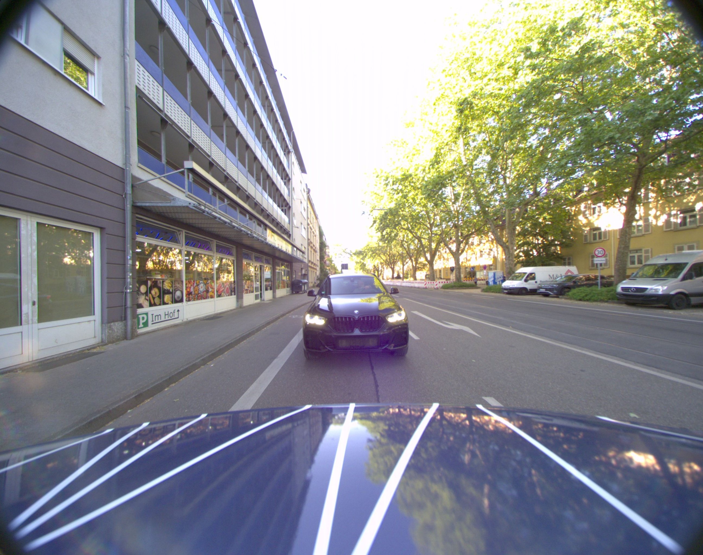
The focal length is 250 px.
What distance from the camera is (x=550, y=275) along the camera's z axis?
20054 mm

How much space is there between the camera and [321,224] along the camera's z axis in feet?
189

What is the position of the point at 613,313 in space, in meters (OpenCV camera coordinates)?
(10.89, 1.40, 10.30)

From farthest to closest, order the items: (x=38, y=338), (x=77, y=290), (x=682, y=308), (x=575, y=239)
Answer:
1. (x=575, y=239)
2. (x=682, y=308)
3. (x=77, y=290)
4. (x=38, y=338)

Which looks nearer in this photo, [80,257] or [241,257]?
[80,257]

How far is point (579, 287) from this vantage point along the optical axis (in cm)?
1694

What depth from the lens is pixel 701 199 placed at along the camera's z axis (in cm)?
1916

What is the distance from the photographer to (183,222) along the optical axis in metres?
6.95

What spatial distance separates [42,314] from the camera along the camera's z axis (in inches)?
166

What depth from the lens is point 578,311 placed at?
35.2 ft

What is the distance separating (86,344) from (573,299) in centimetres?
2184

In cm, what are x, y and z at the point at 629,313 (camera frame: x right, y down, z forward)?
(1174, 142, 1046)

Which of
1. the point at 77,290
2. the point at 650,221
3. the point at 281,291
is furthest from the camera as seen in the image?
the point at 650,221

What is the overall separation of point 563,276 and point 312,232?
113 feet

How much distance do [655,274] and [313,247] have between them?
123 feet

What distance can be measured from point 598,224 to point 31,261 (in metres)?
39.8

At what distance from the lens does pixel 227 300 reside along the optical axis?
10.9m

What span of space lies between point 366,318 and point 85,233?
5754 mm

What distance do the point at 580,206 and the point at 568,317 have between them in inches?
1125

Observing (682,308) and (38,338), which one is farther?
(682,308)

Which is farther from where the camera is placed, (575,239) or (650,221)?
(575,239)

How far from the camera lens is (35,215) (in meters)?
4.00

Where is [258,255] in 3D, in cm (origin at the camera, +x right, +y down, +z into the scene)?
(-579, -150, 1509)
